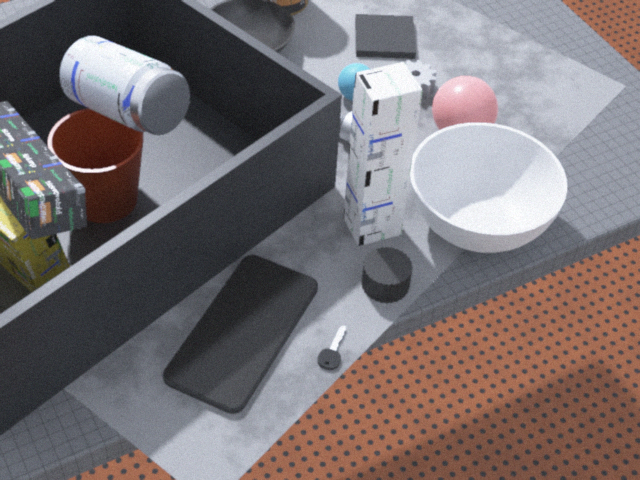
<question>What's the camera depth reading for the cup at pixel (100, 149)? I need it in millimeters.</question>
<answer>1030</answer>
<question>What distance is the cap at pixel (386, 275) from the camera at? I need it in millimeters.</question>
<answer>957</answer>
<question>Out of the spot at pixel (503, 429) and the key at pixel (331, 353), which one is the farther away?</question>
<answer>spot at pixel (503, 429)</answer>
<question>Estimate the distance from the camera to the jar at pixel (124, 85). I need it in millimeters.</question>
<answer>922</answer>
